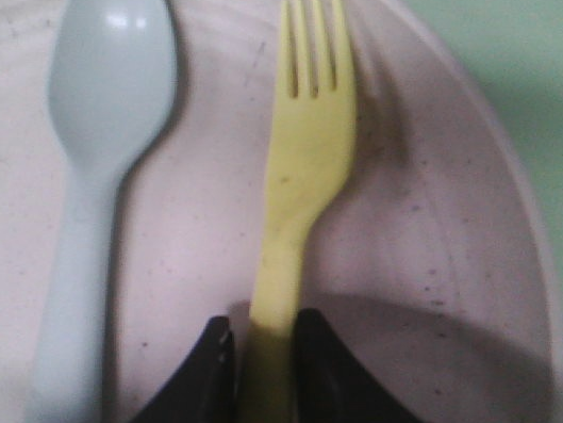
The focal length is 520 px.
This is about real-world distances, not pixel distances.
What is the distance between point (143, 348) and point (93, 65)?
0.234 ft

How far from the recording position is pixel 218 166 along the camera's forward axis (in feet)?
0.44

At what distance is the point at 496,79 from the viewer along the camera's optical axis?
0.478 ft

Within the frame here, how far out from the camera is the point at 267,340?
0.354 ft

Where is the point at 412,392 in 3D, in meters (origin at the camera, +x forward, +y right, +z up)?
(0.131, 0.032, -0.044)

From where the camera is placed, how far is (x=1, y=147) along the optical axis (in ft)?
0.44

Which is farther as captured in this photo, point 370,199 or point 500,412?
point 370,199

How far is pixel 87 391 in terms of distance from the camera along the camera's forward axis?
0.12 metres

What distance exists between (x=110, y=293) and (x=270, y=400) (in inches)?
2.00

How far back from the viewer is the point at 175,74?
135mm

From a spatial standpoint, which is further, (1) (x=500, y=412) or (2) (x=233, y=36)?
(2) (x=233, y=36)

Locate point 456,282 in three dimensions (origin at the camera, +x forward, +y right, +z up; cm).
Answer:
(12.8, 4.2, -1.7)

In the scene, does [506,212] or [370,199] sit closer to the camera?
[506,212]

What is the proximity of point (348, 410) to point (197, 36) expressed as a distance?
10.1 centimetres

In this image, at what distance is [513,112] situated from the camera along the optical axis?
14.5 cm

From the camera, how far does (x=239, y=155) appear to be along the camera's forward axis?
13.5 centimetres

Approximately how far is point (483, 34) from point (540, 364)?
0.09 meters

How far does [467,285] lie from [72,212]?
9.5 centimetres

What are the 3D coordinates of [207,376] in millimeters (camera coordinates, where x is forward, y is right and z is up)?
(86, -12, -27)

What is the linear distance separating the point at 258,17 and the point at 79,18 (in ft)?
0.15

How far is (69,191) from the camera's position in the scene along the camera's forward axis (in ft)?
0.41
